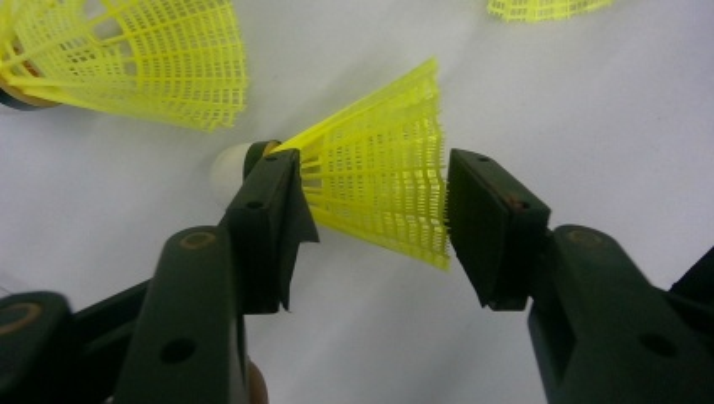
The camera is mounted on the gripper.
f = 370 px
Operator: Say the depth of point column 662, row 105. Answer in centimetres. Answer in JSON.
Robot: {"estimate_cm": 15.1}
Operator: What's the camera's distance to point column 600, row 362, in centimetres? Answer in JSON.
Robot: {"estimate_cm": 5.3}
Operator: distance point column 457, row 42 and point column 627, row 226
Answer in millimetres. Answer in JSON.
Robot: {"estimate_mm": 113}
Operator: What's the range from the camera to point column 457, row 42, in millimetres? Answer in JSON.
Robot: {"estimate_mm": 136}
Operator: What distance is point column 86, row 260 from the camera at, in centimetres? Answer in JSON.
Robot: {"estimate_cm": 14.2}
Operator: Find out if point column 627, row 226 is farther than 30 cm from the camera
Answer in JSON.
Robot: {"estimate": false}
